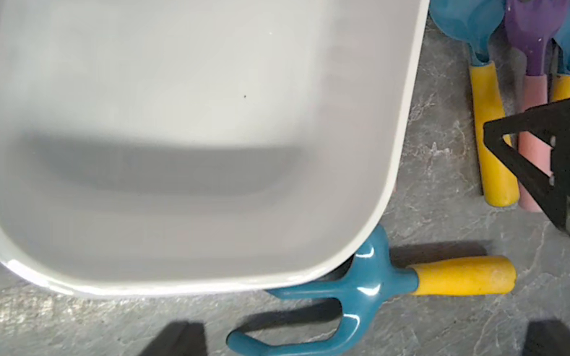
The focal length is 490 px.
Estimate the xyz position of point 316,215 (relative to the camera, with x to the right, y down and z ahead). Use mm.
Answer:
(16, 15, 238)

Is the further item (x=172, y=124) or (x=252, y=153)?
(x=252, y=153)

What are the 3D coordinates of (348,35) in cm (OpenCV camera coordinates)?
(3.4, -7.0, 24.6)

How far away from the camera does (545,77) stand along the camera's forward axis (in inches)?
13.39

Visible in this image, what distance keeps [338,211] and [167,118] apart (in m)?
0.088

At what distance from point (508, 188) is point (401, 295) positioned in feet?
0.345

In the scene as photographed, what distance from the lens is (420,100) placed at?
30.6 centimetres

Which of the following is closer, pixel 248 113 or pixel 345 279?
pixel 248 113

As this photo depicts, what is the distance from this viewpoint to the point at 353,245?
0.220 metres

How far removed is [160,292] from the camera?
0.184 m

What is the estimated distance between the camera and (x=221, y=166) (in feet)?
0.819

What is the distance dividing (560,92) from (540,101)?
2.9 cm

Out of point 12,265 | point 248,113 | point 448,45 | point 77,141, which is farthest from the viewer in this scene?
point 448,45

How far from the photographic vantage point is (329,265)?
0.707 feet

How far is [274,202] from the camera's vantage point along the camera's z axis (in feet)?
0.837

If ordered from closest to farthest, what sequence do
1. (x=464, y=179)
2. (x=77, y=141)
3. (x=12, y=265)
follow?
1. (x=12, y=265)
2. (x=77, y=141)
3. (x=464, y=179)

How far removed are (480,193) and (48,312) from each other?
0.895 ft

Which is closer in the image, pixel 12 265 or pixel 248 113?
pixel 12 265

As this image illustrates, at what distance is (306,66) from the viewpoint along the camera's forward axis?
25.9 cm

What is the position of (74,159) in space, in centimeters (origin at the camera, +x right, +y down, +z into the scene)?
(-8.5, -0.9, 21.8)

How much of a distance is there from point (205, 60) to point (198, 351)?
0.475ft

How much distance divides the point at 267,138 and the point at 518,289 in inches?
10.65

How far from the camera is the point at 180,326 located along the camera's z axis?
10.3cm
